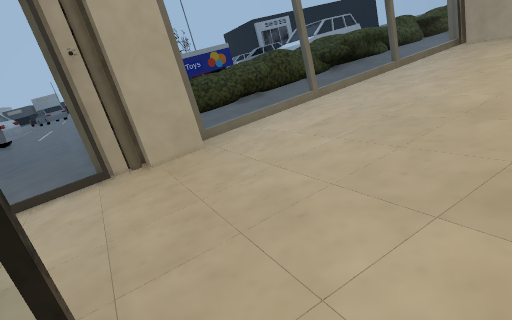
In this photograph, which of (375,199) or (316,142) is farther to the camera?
(316,142)

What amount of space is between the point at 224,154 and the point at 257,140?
38.6 centimetres

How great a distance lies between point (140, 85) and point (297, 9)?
94.49 inches

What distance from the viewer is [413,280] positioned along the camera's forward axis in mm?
956

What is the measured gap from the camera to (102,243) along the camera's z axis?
178.6cm

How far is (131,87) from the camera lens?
115.85 inches

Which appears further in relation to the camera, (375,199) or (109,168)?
(109,168)

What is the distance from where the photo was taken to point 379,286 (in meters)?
0.968

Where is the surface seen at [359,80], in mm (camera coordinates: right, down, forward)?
(1632, -1254, 4833)

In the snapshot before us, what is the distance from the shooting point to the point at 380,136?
2256 millimetres

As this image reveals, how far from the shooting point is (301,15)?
414.3 centimetres

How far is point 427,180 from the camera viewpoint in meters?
1.497

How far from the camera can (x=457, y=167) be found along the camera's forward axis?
1539mm

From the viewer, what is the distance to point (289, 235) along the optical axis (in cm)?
136.4

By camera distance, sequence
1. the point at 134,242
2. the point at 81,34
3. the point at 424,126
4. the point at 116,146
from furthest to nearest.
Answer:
1. the point at 116,146
2. the point at 81,34
3. the point at 424,126
4. the point at 134,242

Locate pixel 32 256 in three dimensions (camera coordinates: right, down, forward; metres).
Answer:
(-0.490, 0.212, 0.672)

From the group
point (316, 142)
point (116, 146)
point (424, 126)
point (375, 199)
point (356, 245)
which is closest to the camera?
point (356, 245)

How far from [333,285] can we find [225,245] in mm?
567

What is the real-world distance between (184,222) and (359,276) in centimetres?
105.7

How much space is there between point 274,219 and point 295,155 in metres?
0.913

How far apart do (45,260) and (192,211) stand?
2.875 feet

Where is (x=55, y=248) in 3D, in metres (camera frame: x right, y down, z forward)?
(-1.239, 0.547, 1.894)
